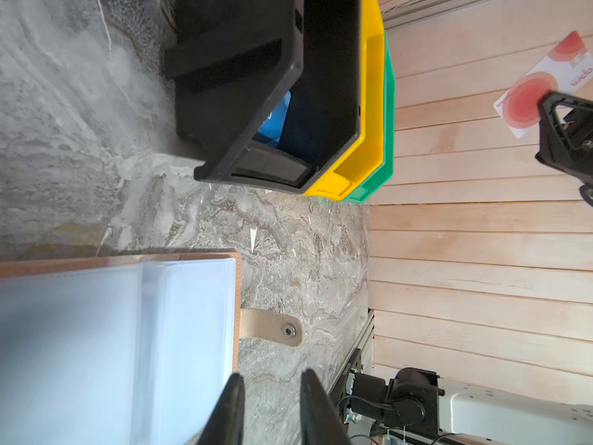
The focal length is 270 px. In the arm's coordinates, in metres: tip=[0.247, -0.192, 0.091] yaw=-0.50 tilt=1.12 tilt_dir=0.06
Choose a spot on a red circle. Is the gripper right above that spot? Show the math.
Red circle: pixel (525, 94)
Going straight down, the gripper lands at: (137, 348)
Gap right in the image ≈ 0.318 m
Gap up in the image ≈ 0.198 m
Image right, in the arm's axes = (cos(yaw), sin(yaw)) = (cos(-0.50), sin(-0.50)) = (0.878, -0.479)
Image up, in the arm's axes = (-sin(yaw), cos(yaw)) = (0.479, 0.878)
Move = gap right * image right + gap up * image up = 0.318 * (0.878, -0.479) + 0.198 * (0.479, 0.878) = (0.374, 0.022) m
New position = tip + move = (0.247, -0.192) + (0.374, 0.022) = (0.621, -0.170) m
Distance to move = sqrt(0.374^2 + 0.022^2) = 0.375 m
Lined up (within 0.02 m)? 0.375 >= 0.02, so no
